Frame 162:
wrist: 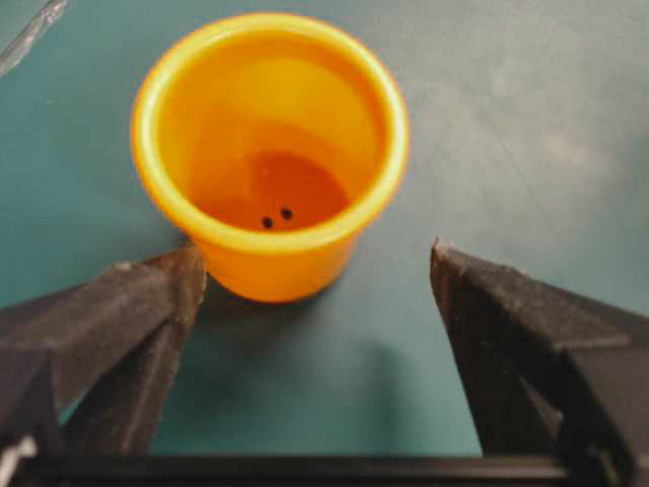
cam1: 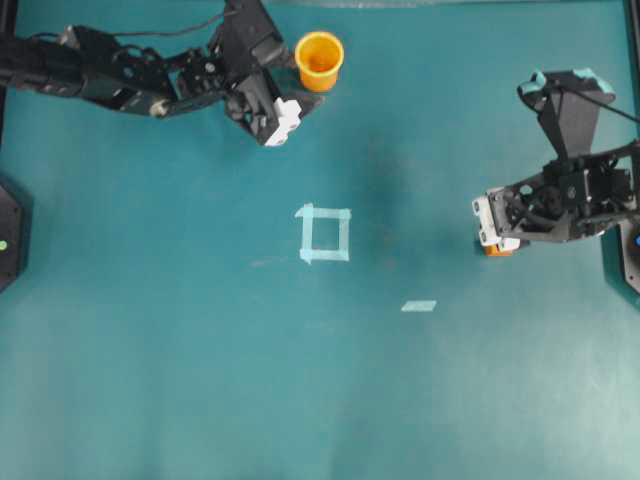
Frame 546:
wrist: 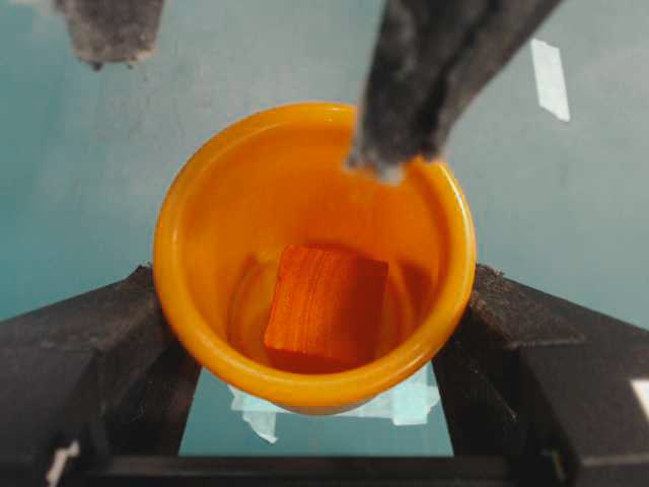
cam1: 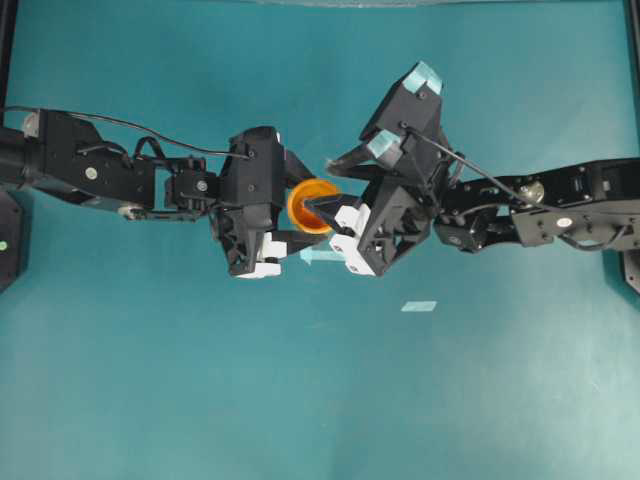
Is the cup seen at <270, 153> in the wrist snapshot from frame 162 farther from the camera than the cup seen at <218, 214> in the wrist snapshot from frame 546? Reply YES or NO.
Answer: YES
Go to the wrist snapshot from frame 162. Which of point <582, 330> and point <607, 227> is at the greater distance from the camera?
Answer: Point <607, 227>
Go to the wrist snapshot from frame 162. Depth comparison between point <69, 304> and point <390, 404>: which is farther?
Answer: Point <390, 404>
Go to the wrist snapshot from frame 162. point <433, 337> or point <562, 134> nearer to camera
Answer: Point <433, 337>
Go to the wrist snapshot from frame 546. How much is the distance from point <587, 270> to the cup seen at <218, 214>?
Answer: 0.167 m
